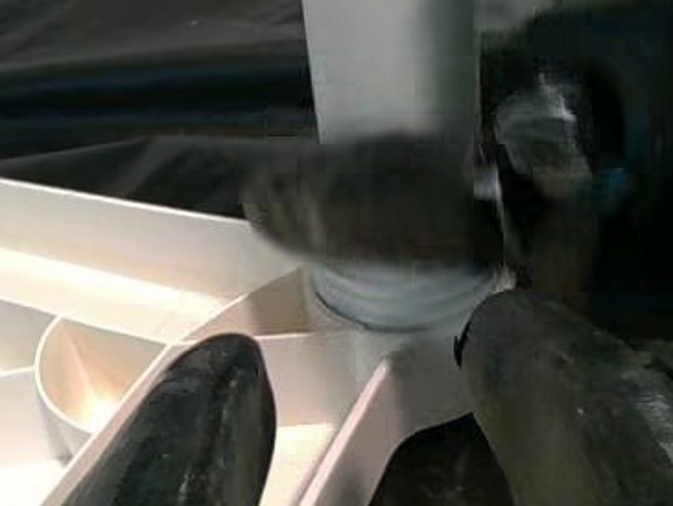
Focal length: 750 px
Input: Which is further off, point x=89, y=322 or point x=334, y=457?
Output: Point x=89, y=322.
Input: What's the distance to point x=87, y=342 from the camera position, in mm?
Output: About 180 mm.
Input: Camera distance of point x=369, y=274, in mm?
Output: About 160 mm.
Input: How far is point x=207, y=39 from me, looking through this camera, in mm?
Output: About 350 mm.
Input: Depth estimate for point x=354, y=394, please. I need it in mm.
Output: About 174 mm.
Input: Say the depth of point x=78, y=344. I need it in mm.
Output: About 180 mm.
